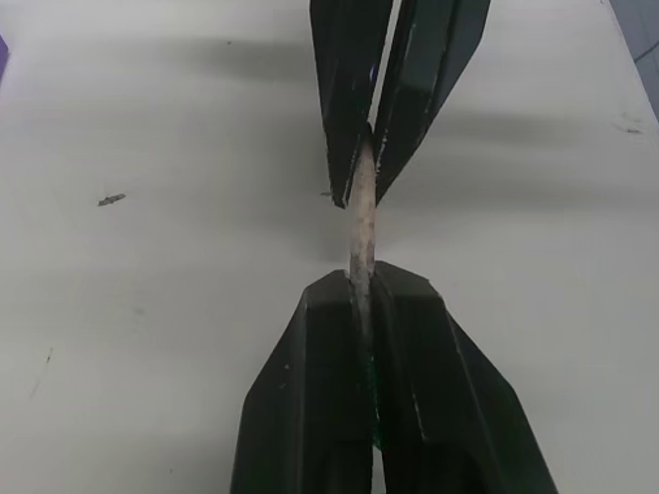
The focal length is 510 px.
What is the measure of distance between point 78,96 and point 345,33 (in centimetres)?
10.5

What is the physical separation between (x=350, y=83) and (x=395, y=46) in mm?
12

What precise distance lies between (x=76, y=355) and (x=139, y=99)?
0.084 metres

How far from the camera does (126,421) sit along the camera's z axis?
11.0 centimetres

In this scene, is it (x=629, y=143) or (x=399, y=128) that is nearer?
(x=399, y=128)

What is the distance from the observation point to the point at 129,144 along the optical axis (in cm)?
15.1

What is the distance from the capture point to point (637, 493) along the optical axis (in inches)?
4.20

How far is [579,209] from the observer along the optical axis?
0.144 metres

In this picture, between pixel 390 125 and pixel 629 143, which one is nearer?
pixel 390 125

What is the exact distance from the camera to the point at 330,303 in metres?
0.081

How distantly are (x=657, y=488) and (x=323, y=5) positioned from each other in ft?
0.392

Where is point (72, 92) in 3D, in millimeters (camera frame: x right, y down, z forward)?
(-84, -50, 162)

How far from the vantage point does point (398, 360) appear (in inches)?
2.69

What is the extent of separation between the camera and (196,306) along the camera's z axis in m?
0.124

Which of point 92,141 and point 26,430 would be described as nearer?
point 26,430

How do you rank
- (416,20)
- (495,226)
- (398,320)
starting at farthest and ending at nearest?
(495,226) → (416,20) → (398,320)

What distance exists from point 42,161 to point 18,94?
33mm

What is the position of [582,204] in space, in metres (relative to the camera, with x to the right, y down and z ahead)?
(0.071, -0.012, 0.144)

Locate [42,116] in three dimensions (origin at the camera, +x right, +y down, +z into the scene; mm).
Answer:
(-90, -41, 157)

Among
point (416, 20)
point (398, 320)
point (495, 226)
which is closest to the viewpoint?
point (398, 320)

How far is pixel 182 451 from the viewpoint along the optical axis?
4.22 inches

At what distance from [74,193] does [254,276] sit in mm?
59

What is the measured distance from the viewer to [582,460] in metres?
0.110
